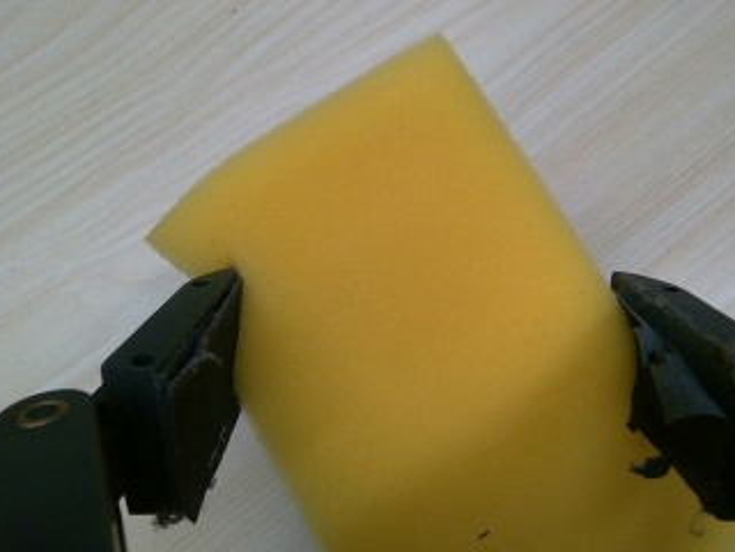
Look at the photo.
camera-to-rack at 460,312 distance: not found
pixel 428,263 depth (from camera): 0.10 metres
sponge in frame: yes
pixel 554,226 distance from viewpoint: 0.10 metres
